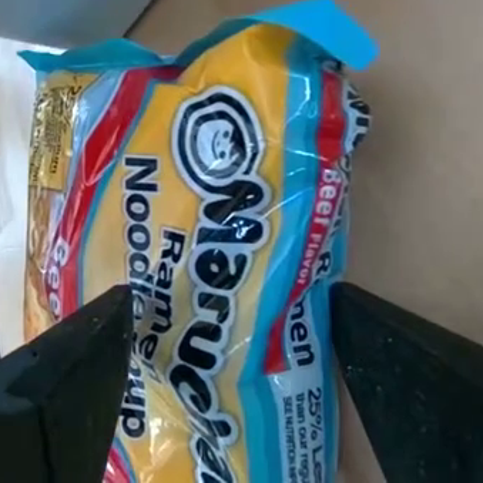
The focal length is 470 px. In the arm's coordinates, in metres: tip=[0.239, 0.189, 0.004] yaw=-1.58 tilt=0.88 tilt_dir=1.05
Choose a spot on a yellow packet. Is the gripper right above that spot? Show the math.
Yellow packet: at (227, 213)
Going straight down, the gripper lands at: (244, 305)
Offset right in the image ~ 0.011 m (measured in the arm's xy plane; from this camera angle, the point appears left of the landing spot)
Offset up in the image ~ 0.021 m
Image right, in the arm's axes = (cos(yaw), sin(yaw)) = (cos(-1.58), sin(-1.58)) = (-0.009, -1.000)
Image up, in the arm's axes = (-sin(yaw), cos(yaw)) = (1.000, -0.009)
Move = offset right * image right + offset up * image up = 0.011 * (-0.009, -1.000) + 0.021 * (1.000, -0.009) = (0.021, -0.011) m
New position = tip + move = (0.239, 0.189) + (0.021, -0.011) = (0.260, 0.178) m
Distance to move = sqrt(0.021**2 + (-0.011)**2) = 0.024 m
Lined up (within 0.02 m)? 0.024 >= 0.02, so no
